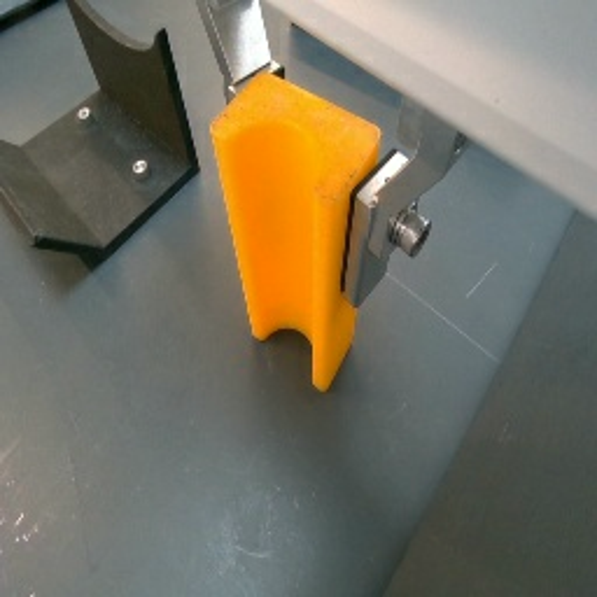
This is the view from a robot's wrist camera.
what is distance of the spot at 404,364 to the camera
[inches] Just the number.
7.3
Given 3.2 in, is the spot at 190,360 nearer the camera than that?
no
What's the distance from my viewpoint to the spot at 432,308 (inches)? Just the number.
7.8
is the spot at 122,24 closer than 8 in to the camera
no
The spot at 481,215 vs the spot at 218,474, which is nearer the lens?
spot at 218,474
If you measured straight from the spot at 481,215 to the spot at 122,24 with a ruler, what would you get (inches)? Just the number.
14.0
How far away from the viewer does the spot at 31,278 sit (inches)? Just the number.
8.8
